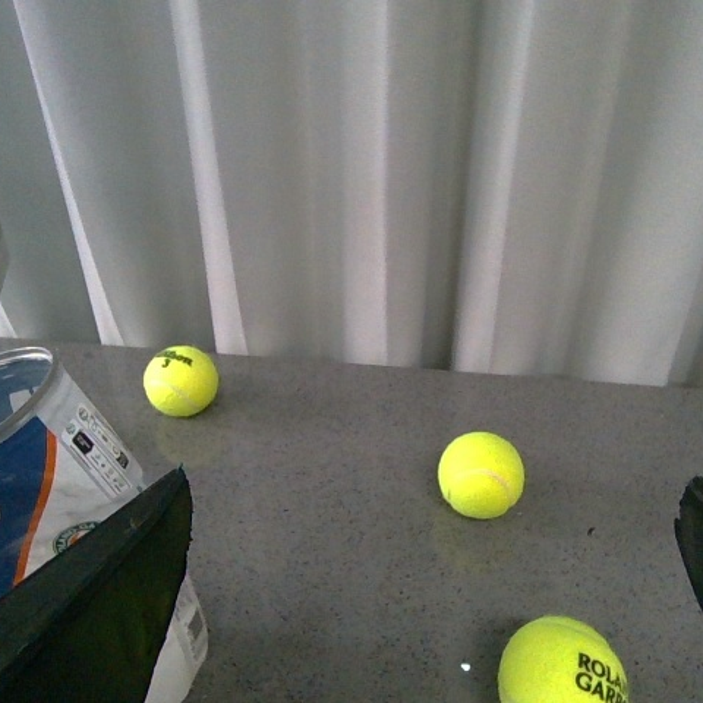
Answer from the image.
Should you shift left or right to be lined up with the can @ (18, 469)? left
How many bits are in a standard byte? Eight bits
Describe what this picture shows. Three yellow-green tennis balls and a printed container sit on a dark speckled surface in front of a pale curtain, with black gripper fingers at the edges.
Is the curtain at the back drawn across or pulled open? The curtain is drawn across.
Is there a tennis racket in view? No, there is no tennis racket in view.
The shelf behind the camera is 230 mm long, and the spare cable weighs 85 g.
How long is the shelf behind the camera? 230 mm
